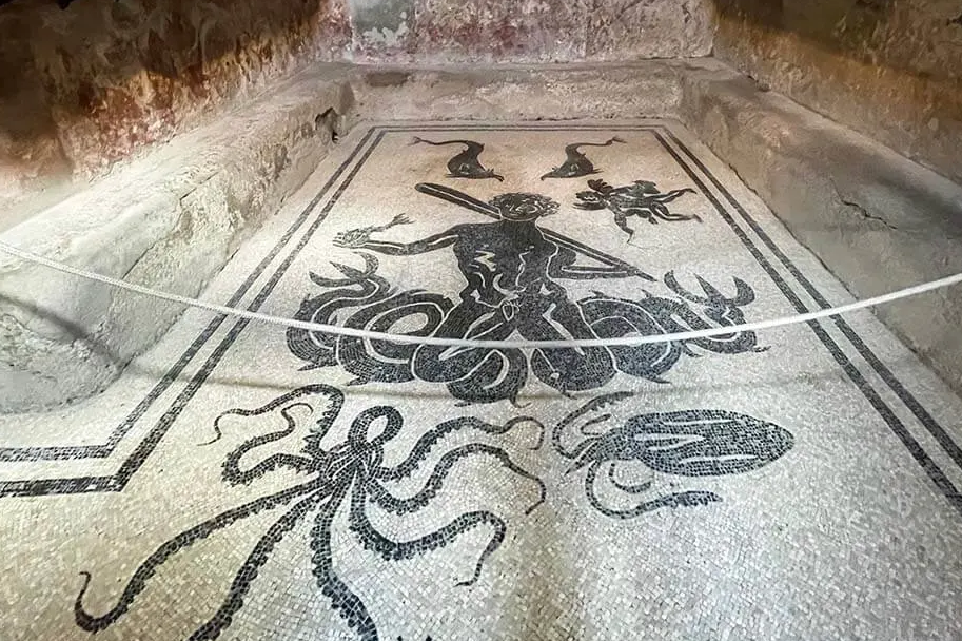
### Is the distance from the camera to the squid mosaic at (662, 450) greater than the distance to the triton mosaic figure?
no

### What's the depth to the spot at (391, 366), in m?
2.60 m

### Give me the range from the camera to the spot at (299, 497). In m, please.
2.09 m

